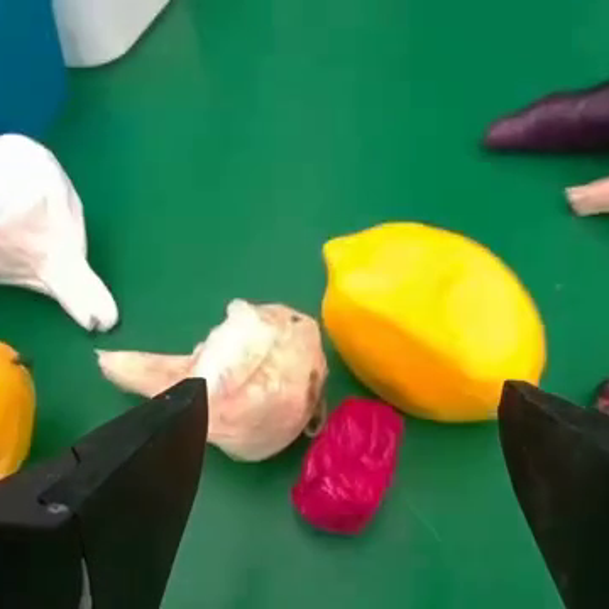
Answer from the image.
Prompt: Determine the left-right offset of the lemon from the fingertips. (in inches) Roughly is fine.
Response: right by 1 in

